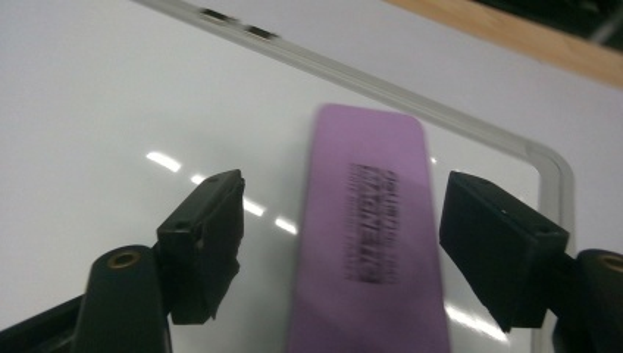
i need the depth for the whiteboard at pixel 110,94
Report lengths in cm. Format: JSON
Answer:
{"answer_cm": 16.8}
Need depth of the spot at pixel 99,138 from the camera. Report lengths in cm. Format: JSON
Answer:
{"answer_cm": 15.4}
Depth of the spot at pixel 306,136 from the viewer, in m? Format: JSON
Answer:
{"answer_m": 0.169}
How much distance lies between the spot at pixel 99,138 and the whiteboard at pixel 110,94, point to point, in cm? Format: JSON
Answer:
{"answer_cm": 2.9}
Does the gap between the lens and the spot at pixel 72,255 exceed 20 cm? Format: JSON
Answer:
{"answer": false}
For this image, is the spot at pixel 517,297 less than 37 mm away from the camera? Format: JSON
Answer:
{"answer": false}
